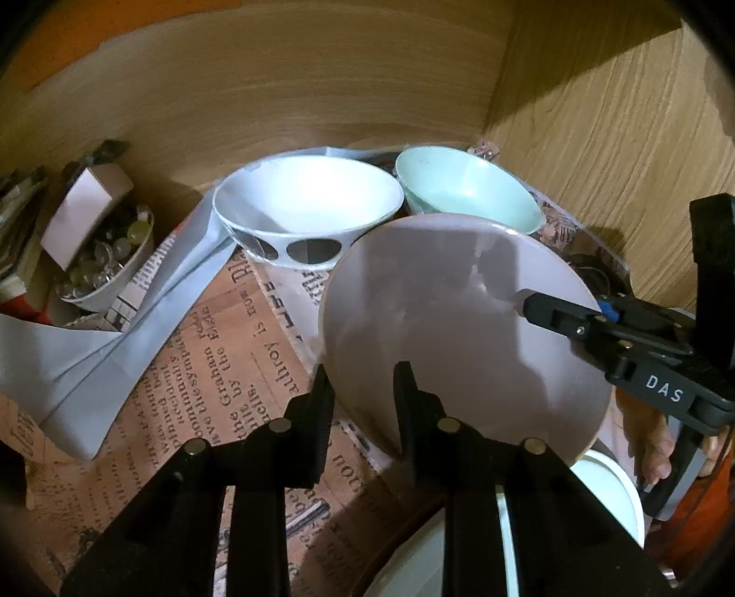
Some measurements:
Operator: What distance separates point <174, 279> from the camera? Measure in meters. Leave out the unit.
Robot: 0.176
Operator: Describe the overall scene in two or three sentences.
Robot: Several bowls and plates sit on a surface covered with brown printed paper, with wood-grain panels behind them. A large greyish round dish is held up in the middle by a black gripper marked DAS, which a hand is holding on the right. Black gripper fingers reach in from the bottom, and a small bowl of round, glassy-looking items sits on the left.
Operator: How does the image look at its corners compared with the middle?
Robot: The corners are darkened, while the middle is brighter and fairly clear.
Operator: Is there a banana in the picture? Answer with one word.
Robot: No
